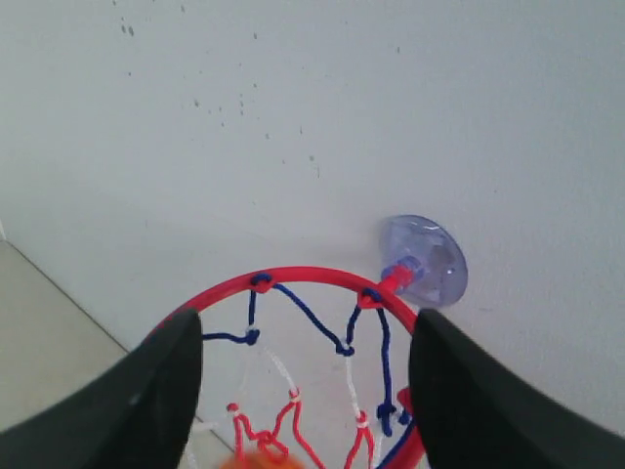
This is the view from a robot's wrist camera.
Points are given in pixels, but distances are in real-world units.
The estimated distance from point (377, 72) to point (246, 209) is 5 in.
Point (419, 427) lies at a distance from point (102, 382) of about 3 in.
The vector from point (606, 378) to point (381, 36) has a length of 5 in.
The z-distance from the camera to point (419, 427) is 4 in.
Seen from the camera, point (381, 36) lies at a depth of 7 in.
